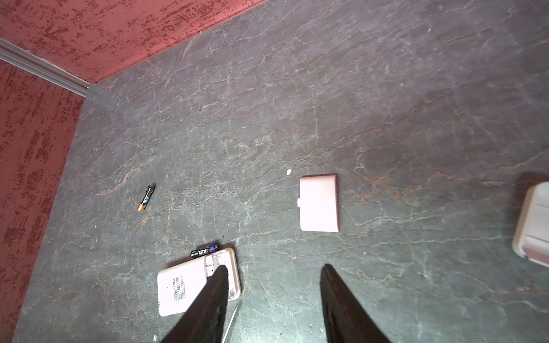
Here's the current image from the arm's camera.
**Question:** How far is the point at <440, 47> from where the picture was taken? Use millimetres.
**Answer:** ~198 mm

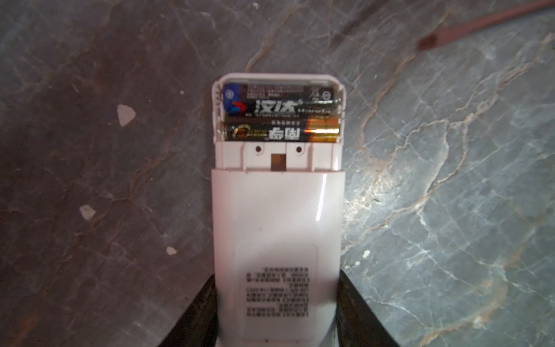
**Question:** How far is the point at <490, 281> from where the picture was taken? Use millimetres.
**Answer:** ~97 mm

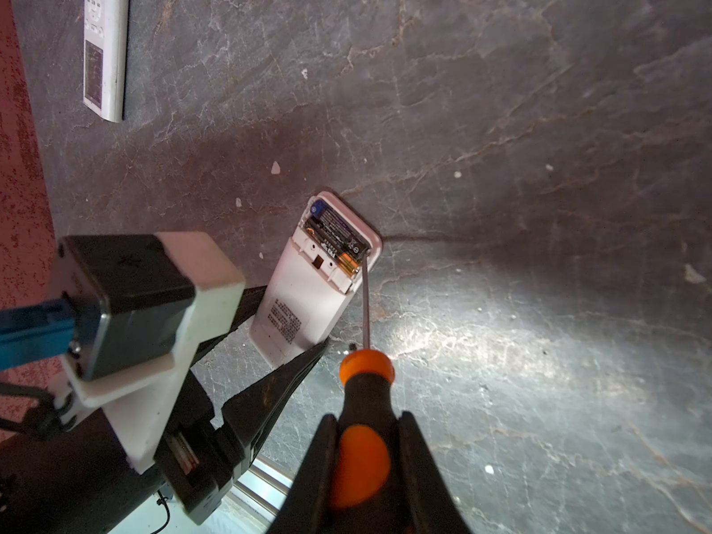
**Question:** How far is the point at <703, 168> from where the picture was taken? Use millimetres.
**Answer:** ~102 mm

